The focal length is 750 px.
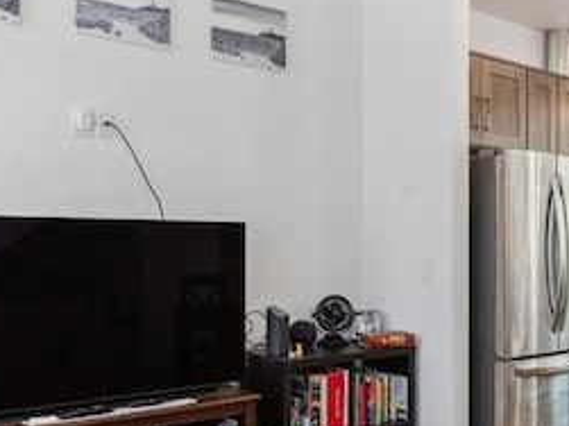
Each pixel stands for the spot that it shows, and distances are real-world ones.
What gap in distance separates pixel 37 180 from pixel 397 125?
1.79 meters

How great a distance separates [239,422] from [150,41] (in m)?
1.76

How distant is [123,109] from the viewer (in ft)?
11.5

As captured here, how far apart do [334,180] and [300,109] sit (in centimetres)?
41

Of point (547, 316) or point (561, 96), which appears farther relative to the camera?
point (561, 96)

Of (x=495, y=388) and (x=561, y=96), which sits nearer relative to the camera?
(x=495, y=388)

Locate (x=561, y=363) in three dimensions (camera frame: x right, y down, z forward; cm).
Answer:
(149, 81, 380)

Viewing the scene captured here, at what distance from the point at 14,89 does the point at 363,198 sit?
181 centimetres

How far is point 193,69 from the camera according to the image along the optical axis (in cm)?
371

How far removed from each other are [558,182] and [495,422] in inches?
52.6

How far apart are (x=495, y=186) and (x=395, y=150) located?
0.58m

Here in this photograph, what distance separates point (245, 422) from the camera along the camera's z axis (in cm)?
323

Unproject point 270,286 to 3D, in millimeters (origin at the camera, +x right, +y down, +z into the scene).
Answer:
(-54, 382, 3856)

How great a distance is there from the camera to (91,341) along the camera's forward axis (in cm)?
304

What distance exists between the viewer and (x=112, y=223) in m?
3.11

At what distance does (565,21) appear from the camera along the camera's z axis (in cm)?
497

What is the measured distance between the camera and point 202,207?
368 cm

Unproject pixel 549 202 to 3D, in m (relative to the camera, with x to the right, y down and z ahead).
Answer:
(1.43, -0.06, 3.85)

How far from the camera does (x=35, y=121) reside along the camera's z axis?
10.9 feet

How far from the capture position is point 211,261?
3349mm

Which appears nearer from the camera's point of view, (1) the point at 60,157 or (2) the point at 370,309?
(1) the point at 60,157
